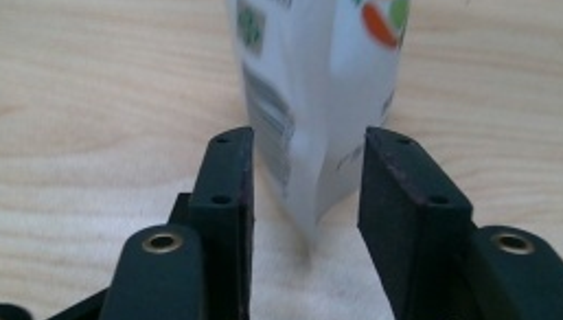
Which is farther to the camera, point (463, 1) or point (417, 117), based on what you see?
point (463, 1)

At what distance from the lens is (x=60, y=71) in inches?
7.83

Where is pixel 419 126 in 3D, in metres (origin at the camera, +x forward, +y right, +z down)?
(0.177, 0.051, -0.013)

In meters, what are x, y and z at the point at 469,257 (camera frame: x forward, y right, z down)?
(0.071, 0.028, 0.014)

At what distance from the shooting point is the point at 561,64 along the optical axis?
198 mm

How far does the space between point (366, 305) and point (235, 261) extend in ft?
0.233

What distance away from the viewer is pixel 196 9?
226 mm

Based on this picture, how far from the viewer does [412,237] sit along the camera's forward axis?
0.075 m

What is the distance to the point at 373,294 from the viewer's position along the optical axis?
0.136 m

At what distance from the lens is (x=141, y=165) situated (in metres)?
0.167

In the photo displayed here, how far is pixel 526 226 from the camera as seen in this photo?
150mm

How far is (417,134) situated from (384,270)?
95 millimetres

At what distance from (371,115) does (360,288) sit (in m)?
0.050

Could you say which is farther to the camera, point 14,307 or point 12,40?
point 12,40

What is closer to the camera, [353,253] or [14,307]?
[14,307]

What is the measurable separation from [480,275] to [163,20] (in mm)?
193

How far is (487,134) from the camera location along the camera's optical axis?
174 millimetres

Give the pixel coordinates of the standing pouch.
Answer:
(320, 31)
